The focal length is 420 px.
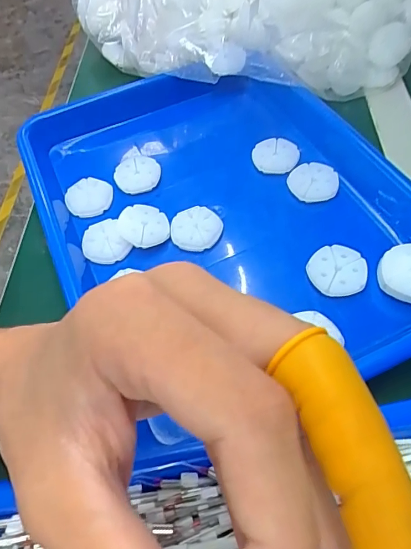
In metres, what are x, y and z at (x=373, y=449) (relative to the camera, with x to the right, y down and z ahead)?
(0.034, 0.035, 0.085)

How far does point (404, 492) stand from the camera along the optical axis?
0.082 meters

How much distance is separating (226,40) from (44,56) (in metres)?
1.742

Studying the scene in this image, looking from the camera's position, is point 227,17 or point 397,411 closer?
point 397,411

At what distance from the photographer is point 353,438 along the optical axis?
0.087 m

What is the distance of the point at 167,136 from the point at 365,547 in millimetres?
404

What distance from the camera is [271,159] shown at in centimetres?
34.5

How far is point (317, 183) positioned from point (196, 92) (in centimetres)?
16.4

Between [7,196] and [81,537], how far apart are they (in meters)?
1.446

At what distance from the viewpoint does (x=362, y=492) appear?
0.084 meters

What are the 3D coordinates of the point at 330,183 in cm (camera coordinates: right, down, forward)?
(9.5, -6.9, 31.9)

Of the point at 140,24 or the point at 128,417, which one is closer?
the point at 128,417

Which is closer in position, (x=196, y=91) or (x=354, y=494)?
(x=354, y=494)

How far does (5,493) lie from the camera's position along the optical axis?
200 millimetres

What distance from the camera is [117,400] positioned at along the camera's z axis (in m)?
0.107

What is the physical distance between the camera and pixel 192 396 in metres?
0.089

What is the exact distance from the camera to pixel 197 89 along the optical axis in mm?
402

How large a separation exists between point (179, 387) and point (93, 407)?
0.099 feet

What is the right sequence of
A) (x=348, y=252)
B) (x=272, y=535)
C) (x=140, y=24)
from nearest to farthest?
(x=272, y=535) < (x=348, y=252) < (x=140, y=24)

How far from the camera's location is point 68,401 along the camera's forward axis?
0.354 ft

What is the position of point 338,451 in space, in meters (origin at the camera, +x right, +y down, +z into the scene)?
(0.028, 0.037, 0.087)

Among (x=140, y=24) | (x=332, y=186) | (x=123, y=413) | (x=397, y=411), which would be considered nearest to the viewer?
(x=123, y=413)

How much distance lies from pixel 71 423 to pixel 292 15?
428 millimetres
